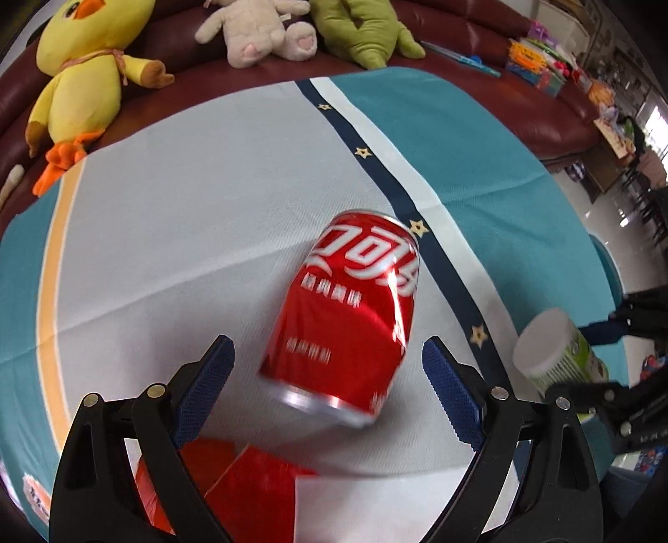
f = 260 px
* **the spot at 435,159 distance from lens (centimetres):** 22
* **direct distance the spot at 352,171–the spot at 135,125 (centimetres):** 43
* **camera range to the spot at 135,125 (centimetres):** 31
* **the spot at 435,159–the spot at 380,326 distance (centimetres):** 20
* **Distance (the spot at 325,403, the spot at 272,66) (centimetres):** 56
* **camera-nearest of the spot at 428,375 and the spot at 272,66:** spot at 428,375
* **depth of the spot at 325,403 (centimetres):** 8
